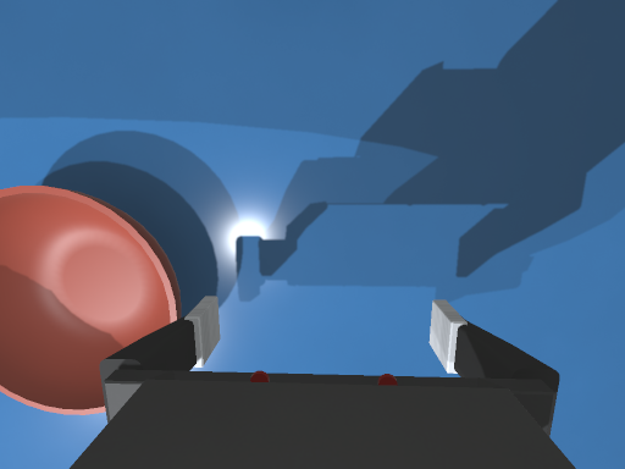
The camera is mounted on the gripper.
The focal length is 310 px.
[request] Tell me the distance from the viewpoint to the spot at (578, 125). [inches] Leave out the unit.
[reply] 5.9
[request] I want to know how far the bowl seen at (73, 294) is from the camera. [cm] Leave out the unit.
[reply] 17.1
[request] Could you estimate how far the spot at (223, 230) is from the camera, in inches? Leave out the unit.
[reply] 6.5
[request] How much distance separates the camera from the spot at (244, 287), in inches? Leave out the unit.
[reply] 6.7
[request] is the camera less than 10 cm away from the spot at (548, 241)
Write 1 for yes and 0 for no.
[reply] 0
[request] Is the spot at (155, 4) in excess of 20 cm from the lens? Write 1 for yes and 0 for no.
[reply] 0
